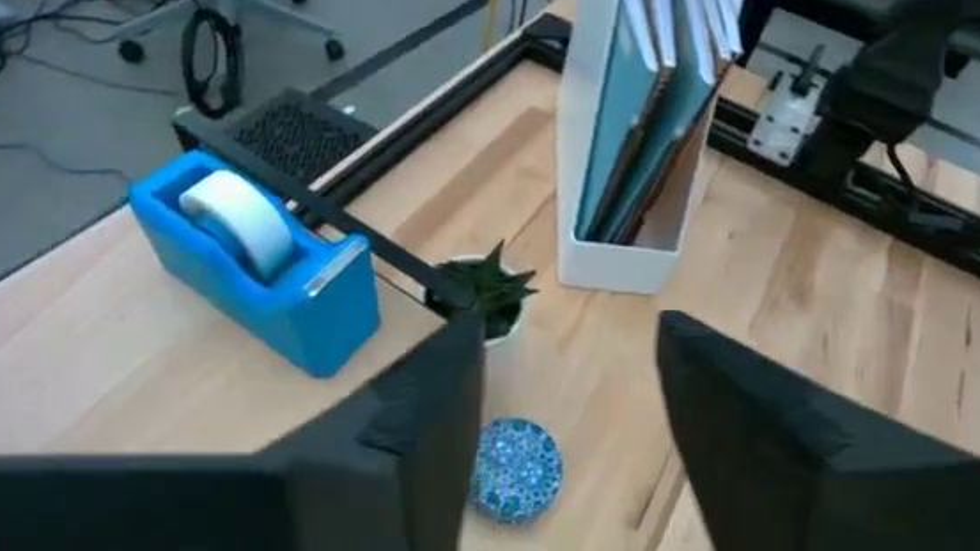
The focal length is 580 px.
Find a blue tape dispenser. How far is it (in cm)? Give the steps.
Position in the image: (252, 259)
Opposite edges: (156, 173), (371, 333)
Size in pixels = √((371 − 156)² + (333 − 173)²) = 268 px
Physical size ≈ 12.3 cm
Distance = focal length × physical size ÷ size in pixels = 580 × 12.3 ÷ 268 = 26.6 cm
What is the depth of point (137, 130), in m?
1.663
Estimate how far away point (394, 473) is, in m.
0.054
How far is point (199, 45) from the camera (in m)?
1.637
